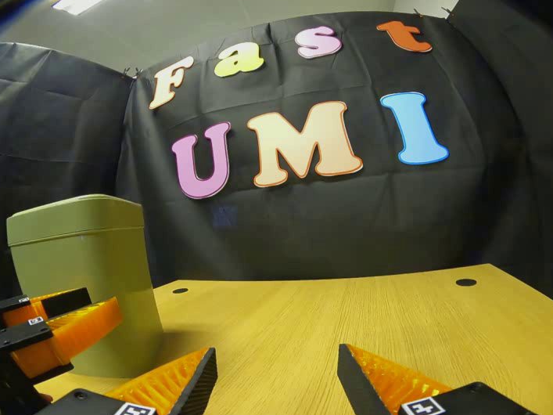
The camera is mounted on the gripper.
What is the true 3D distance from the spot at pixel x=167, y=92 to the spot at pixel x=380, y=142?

About 1005mm apart.

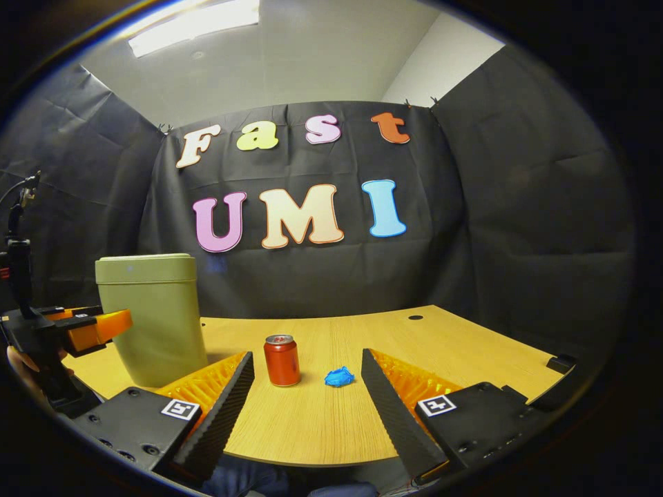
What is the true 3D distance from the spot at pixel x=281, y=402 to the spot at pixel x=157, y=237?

About 1133mm apart.

